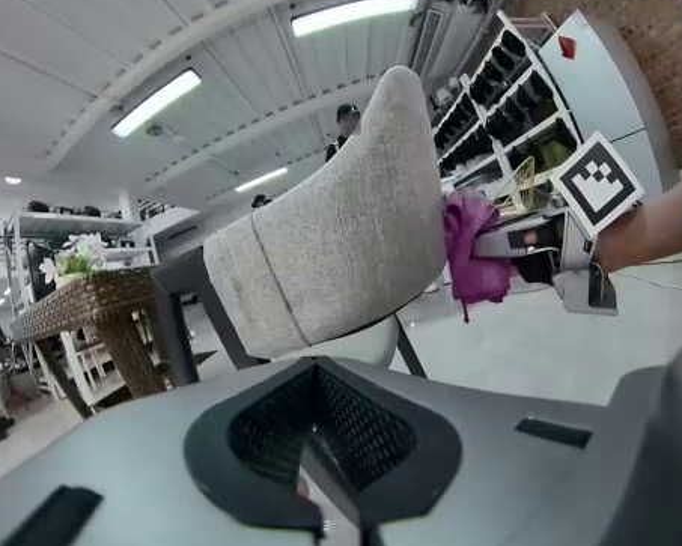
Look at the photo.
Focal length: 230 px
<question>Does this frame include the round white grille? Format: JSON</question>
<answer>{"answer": false}</answer>
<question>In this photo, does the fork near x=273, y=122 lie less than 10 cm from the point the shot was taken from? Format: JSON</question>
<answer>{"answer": null}</answer>
